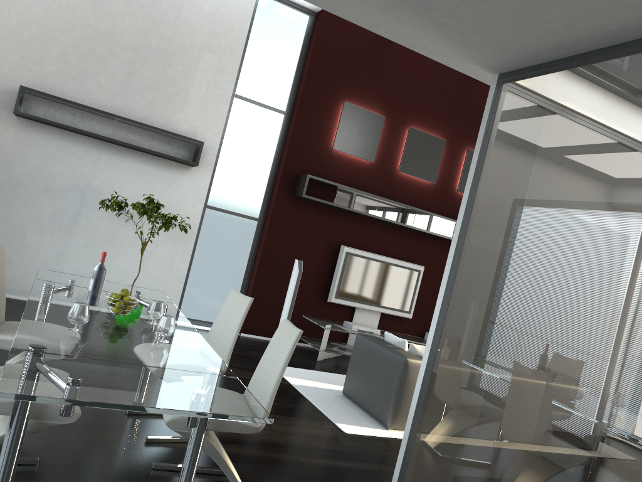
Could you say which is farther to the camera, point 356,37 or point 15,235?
point 356,37

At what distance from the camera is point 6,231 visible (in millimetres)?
6171

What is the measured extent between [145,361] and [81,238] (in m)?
4.57

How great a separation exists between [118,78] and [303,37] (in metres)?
2.56

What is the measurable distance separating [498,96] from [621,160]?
1028 mm

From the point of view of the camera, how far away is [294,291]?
7.24 m

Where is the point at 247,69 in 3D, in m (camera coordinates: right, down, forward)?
(-0.96, -2.26, 7.32)

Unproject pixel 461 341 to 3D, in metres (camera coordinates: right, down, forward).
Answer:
(0.80, 0.57, 3.16)

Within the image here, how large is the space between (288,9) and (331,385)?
16.2 ft

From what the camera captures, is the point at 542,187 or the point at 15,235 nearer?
the point at 542,187

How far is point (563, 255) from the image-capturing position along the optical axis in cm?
267

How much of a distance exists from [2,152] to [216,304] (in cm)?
309

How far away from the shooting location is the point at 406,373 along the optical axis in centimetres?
482

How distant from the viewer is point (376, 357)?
5.17m

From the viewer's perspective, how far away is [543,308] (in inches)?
106

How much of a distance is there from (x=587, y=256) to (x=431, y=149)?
594 centimetres

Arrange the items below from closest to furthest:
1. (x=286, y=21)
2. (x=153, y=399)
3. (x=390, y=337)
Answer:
(x=153, y=399) < (x=390, y=337) < (x=286, y=21)

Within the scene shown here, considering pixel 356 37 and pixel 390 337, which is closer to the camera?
pixel 390 337

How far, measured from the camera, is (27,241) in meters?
6.26

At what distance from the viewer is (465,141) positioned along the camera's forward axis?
8.61 m

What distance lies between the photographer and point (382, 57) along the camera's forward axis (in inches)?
310

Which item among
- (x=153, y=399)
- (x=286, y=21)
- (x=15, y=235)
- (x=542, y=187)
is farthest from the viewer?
(x=286, y=21)

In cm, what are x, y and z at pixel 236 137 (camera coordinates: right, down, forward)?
(-111, -136, 735)
